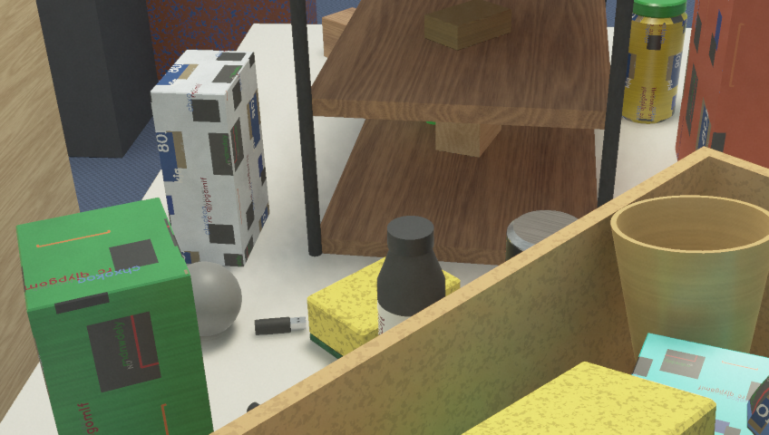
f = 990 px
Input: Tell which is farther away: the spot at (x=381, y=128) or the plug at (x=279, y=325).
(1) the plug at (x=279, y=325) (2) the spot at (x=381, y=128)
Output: (2)
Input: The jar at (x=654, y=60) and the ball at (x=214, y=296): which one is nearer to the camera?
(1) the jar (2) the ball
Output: (2)
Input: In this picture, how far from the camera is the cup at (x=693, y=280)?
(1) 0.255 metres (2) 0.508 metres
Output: (2)
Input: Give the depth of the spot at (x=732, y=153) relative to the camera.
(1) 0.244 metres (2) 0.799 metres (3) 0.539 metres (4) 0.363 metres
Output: (2)
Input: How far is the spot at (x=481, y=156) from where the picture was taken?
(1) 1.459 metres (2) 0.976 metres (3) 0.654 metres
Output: (2)
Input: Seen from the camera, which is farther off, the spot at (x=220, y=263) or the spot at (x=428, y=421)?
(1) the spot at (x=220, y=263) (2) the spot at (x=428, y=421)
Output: (1)
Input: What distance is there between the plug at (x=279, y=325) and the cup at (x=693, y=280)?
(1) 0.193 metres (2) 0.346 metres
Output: (2)
